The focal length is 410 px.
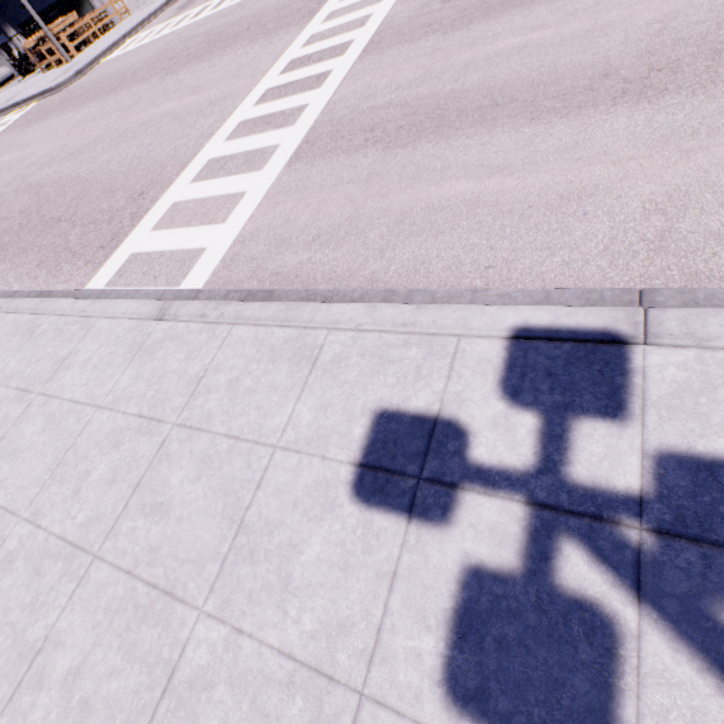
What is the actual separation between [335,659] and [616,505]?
6.06 ft

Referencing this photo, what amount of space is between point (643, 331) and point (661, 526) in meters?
1.33

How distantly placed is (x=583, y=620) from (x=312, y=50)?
41.1ft

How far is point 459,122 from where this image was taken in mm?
5911

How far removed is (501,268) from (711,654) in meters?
3.15

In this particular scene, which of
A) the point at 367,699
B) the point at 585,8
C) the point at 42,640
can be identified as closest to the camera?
the point at 367,699

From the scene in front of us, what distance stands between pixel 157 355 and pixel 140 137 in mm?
9770

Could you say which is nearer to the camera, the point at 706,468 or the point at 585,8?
the point at 706,468

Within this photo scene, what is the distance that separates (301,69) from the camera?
9826 mm

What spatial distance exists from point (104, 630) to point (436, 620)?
2449mm

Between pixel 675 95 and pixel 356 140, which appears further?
pixel 356 140

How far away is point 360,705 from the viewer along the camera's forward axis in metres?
2.12

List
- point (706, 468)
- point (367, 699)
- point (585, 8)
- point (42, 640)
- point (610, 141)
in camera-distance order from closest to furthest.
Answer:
point (367, 699) < point (706, 468) < point (42, 640) < point (610, 141) < point (585, 8)

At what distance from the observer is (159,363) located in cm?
454

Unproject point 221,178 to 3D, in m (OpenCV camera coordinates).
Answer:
(-2.65, -3.43, 7.70)

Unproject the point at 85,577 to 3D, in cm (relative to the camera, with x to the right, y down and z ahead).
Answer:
(-226, 176, 318)

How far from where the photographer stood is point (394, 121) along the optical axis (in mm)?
6618

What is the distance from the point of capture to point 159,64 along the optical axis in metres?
16.6

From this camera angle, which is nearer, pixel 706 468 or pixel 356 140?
pixel 706 468

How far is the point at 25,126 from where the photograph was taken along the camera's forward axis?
19.5 metres

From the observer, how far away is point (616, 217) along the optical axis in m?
3.92

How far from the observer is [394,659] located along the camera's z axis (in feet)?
7.21

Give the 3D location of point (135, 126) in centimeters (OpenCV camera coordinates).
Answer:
(-675, -698, 1221)
